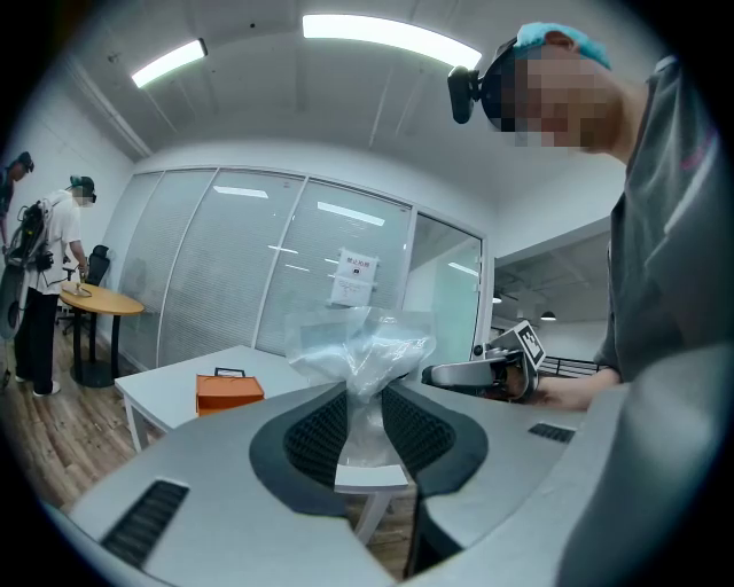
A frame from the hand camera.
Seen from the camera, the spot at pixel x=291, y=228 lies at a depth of 1400 mm.
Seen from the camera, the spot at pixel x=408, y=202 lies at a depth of 1605 mm.
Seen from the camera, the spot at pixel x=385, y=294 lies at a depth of 1467 mm.
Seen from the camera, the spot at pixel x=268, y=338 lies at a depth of 1263 mm.
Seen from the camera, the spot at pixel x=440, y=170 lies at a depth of 1755 mm.
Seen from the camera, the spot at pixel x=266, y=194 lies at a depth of 1403 mm.
